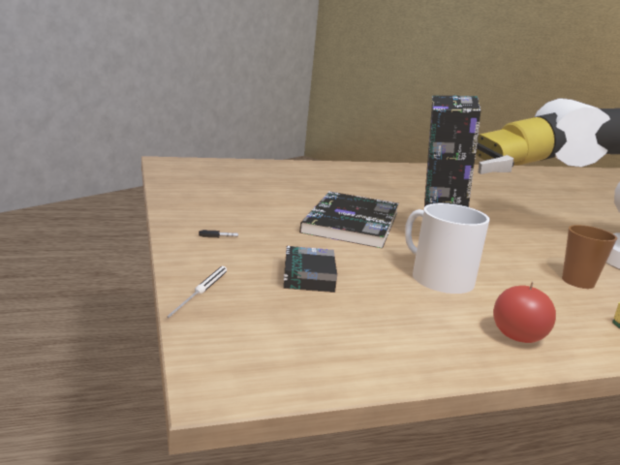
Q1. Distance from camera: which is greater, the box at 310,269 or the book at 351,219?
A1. The book

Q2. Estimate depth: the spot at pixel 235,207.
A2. Approx. 1039 millimetres

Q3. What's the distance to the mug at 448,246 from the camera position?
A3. Approx. 762 millimetres

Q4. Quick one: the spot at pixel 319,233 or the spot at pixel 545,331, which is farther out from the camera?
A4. The spot at pixel 319,233

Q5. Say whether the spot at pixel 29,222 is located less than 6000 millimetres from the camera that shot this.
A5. Yes

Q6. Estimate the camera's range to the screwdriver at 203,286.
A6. Approx. 708 millimetres

